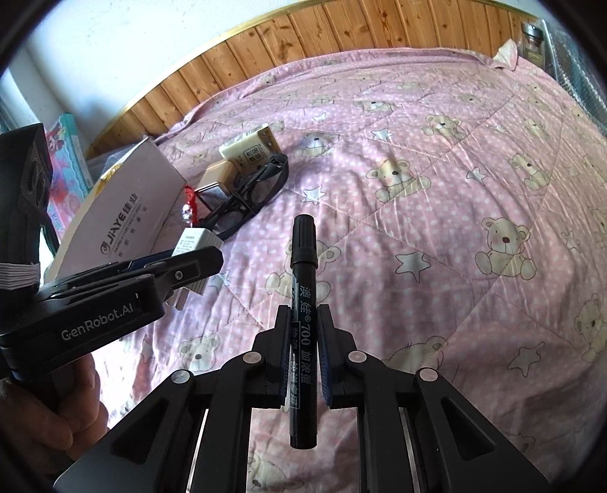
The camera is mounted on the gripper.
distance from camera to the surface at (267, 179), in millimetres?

Close to 257 millimetres.

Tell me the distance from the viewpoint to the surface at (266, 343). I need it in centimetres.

It's roughly 9.1 centimetres from the lens.

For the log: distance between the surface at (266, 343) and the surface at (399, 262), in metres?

It comes to 0.122 metres.

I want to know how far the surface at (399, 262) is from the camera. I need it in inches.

6.6 inches from the camera.

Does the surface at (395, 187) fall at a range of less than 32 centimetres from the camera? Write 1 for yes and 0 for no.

1

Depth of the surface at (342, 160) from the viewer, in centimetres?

The surface at (342, 160) sits about 25.7 centimetres away.

